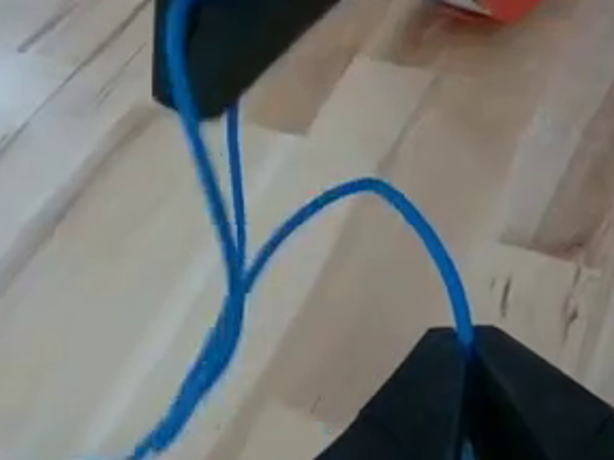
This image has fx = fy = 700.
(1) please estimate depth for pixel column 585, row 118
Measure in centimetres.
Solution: 27 cm
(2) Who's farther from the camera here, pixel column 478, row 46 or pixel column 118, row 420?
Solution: Pixel column 478, row 46
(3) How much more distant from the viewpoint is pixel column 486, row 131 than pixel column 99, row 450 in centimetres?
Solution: 5 cm
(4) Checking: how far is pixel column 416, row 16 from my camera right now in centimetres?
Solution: 33 cm
